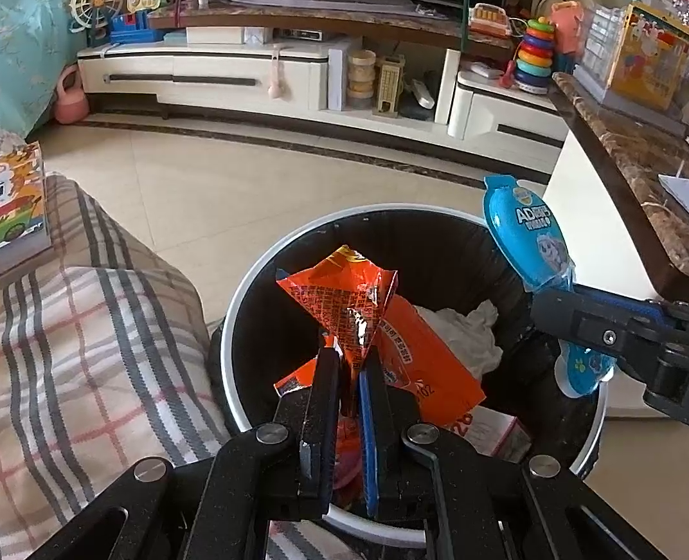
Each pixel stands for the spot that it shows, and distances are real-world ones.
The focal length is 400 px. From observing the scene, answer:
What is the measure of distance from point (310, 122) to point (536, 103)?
748 mm

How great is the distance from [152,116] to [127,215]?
0.63 meters

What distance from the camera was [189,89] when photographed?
1268mm

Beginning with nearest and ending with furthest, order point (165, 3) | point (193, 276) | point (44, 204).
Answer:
1. point (44, 204)
2. point (193, 276)
3. point (165, 3)

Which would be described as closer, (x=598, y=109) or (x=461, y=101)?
(x=598, y=109)

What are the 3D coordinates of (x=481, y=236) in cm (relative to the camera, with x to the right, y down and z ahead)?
(9.1, -2.8, 25.1)

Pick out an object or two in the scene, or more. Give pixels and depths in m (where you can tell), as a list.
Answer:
- plaid-covered sofa (7, 380)
- TV stand (298, 71): 1.142 m
- marble-topped counter (650, 176): 0.455 m
- round black-lined trash bin (259, 278): 0.212 m
- blue wrapper (527, 236): 0.153 m
- orange snack wrapper (346, 294): 0.122 m

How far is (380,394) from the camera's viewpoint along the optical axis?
95 millimetres

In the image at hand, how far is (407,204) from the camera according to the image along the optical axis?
25.5 cm

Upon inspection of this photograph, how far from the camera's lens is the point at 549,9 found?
94.2cm

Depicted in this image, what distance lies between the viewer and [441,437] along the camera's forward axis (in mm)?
79

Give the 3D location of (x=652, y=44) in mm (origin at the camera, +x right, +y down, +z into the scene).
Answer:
(610, -450, 497)

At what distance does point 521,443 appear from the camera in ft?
0.70

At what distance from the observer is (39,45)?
1052mm

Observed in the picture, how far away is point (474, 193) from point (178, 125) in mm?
1112

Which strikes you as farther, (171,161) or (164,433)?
(171,161)

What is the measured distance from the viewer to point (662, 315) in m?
0.13

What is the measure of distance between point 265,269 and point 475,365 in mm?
152
